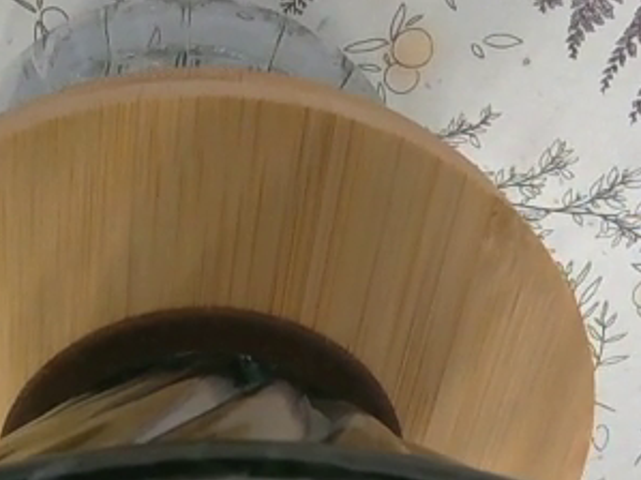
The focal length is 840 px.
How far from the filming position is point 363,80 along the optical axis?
213 millimetres

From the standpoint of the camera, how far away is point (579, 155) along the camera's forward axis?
0.760 feet

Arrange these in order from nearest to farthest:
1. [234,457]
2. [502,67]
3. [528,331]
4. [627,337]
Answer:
1. [234,457]
2. [528,331]
3. [502,67]
4. [627,337]

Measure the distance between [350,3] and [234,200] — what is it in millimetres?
114

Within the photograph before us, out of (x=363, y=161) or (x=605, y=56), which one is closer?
(x=363, y=161)

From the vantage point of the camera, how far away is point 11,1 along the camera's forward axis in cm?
19.0

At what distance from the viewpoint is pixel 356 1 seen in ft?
0.667

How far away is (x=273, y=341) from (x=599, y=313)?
6.75 inches

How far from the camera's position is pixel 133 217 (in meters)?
0.102

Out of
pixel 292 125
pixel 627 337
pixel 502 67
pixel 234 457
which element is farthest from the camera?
pixel 627 337

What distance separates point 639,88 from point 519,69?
3.2 centimetres

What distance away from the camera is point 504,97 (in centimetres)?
22.1

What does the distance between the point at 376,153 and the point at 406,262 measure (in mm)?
16

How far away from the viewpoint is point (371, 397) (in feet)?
0.381

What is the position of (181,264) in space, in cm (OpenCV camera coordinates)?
(-1.8, 0.3, 10.5)

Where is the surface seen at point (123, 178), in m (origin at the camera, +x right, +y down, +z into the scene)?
(-0.024, -0.007, 0.100)

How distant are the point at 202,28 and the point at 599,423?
0.177m

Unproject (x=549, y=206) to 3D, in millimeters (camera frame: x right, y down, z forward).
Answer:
(61, -9, 238)

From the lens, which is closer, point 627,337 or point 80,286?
point 80,286

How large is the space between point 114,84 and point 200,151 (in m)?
0.013

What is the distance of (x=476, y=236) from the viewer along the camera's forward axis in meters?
0.113

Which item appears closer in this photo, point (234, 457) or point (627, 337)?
point (234, 457)

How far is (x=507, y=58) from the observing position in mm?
216
